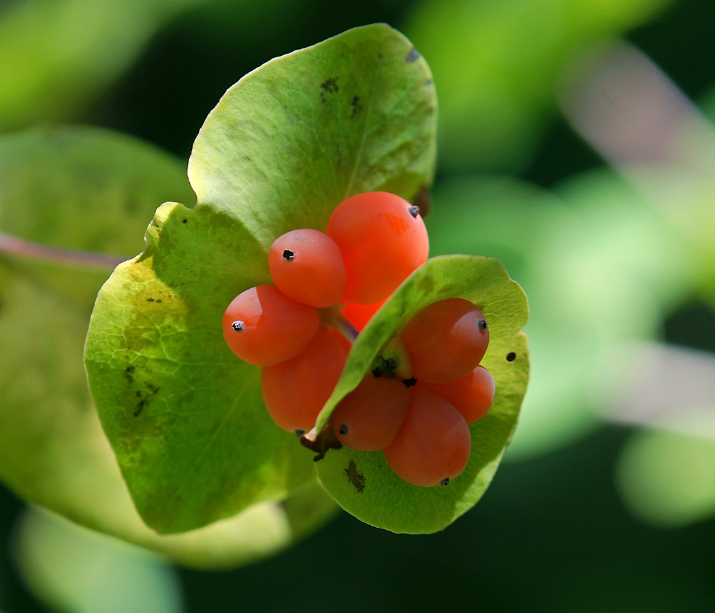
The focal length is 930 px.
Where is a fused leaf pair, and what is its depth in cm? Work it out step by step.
Location: (225, 254)
Opposite edges: (210, 522), (374, 25)
Size in the image = √((374 - 210)² + (522 - 25)²) = 523 px
True size ≈ 4.2 cm
Depth = focal length × true size / size in the image = 930 × 4.2 / 523 = 7.5 cm
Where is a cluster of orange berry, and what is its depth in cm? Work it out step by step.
Location: (405, 368)
Opposite edges: (283, 234), (463, 468)
Size in the image = √((463 - 283)² + (468 - 234)²) = 295 px
True size ≈ 2.2 cm
Depth = focal length × true size / size in the image = 930 × 2.2 / 295 = 6.9 cm
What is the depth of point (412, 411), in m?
0.069
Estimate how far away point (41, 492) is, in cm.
9.5
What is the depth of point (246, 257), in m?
0.074
